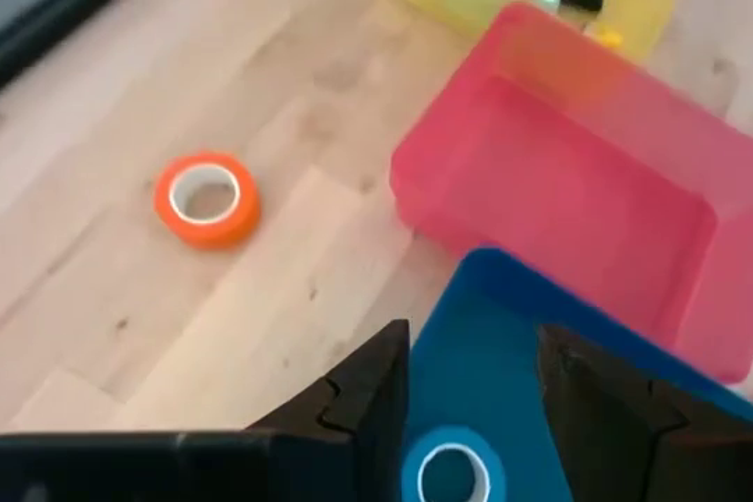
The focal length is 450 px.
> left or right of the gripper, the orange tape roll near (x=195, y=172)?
Easy: left.
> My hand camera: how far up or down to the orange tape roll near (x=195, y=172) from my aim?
A correction of 0.2 inches up.
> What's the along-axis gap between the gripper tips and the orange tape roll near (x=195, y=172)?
About 8.0 inches.
